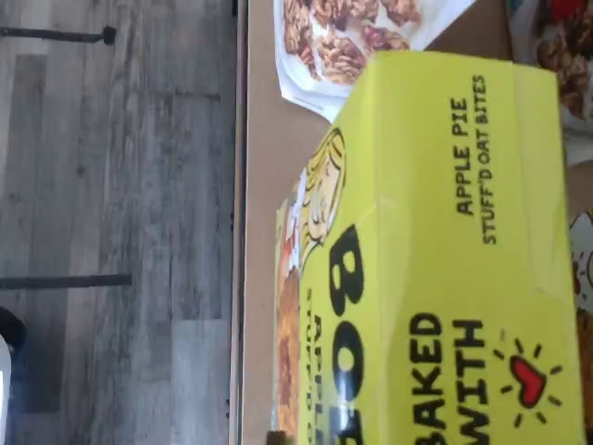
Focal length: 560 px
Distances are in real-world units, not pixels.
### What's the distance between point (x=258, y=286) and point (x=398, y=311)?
0.156 meters

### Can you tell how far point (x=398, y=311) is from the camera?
0.120 meters

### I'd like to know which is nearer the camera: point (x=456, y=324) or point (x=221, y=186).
Point (x=456, y=324)

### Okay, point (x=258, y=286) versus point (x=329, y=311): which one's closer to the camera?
Point (x=329, y=311)

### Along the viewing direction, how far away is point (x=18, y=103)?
1.013 meters

